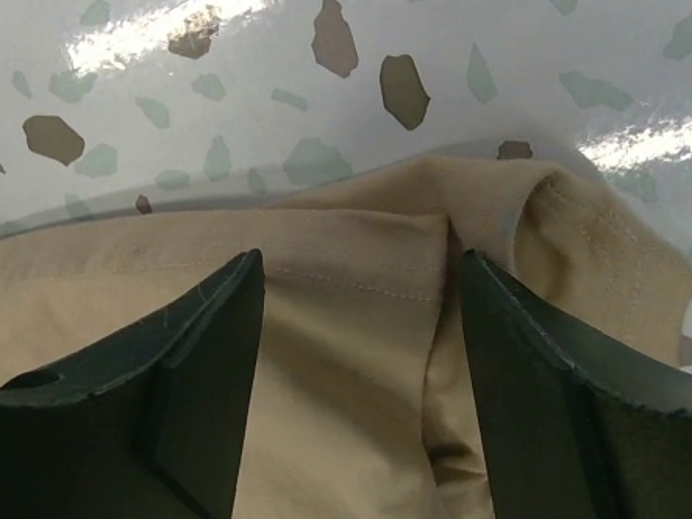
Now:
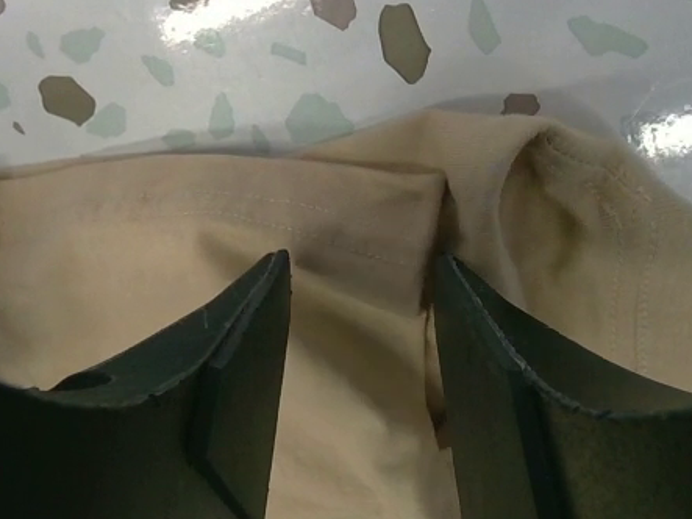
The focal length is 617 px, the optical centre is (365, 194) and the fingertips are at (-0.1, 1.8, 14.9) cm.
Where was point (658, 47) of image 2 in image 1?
[642, 101]
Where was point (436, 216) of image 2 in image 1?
[444, 254]
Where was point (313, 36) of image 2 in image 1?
[314, 83]
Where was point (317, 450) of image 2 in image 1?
[316, 491]
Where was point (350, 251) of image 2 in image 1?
[355, 289]
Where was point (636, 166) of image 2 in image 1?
[623, 209]
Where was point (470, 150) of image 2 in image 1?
[477, 193]
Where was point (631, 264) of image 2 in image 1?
[618, 300]
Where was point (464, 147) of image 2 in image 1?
[470, 190]
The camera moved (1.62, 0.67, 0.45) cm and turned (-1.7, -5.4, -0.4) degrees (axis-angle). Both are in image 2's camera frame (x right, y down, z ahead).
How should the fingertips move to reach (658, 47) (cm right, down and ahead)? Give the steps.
Same point in image 1: (642, 101)
Lens distortion: small
Corrected for the turn = (642, 101) rotated by (1.7, 5.4, 0.4) degrees = (718, 79)
Shift in x = 718 - 658 = 60 px
Pixels from centre = 718 - 365 = 353 px
Depth = (focal length * move right - pixels from centre * move ahead) / shift = (617 * 1.62 - 353 * 0.45) / 60 = (999.54 - 158.85) / 60 = 840.69 / 60 = 14.0 cm
Right of the camera = (x - centre x) * depth / focal length = (658 - 365) * 14.0 / 617 = 6.6 cm
Down from the camera = (y - centre y) * depth / focal length = (47 - 194) * 14.0 / 617 = -3.3 cm
Offset = (right, down, depth) - fingertips = (6.6, -3.3, 14.0) - (-0.1, 1.8, 14.9) = (6.7, -5.1, -0.9) cm
Is that point where the fingertips would close? no
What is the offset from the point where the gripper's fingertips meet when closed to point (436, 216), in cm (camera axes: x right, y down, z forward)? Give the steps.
Same point in image 1: (444, 254)
Lens distortion: small
Corrected for the turn = (444, 254) rotated by (1.7, 5.4, 0.4) degrees = (503, 237)
Shift in x = 503 - 436 = 67 px
Pixels from centre = 503 - 365 = 138 px
Depth = (focal length * move right - pixels from centre * move ahead) / shift = (617 * 1.62 - 138 * 0.45) / 67 = (999.54 - 62.1) / 67 = 937.44 / 67 = 14.0 cm
Right of the camera = (x - centre x) * depth / focal length = (436 - 365) * 14.0 / 617 = 1.6 cm
Down from the camera = (y - centre y) * depth / focal length = (216 - 194) * 14.0 / 617 = 0.5 cm
Offset = (right, down, depth) - fingertips = (1.6, 0.5, 14.0) - (-0.1, 1.8, 14.9) = (1.7, -1.3, -0.9) cm
Is that point where the fingertips would close? maybe
